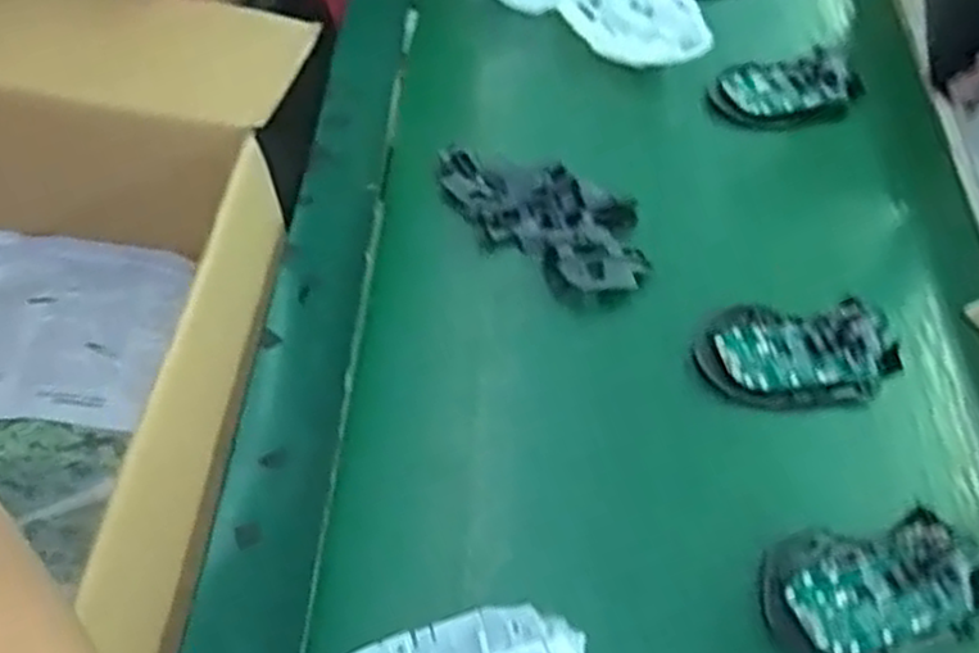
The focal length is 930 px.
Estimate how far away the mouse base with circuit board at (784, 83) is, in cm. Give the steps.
Opposite edges: (710, 109), (858, 76)
Actual span ≈ 11.4 cm
Span in the image = √((858 - 710)² + (109 - 76)²) = 152 px
Depth = focal length × actual span / span in the image = 930 × 11.4 / 152 = 69.8 cm
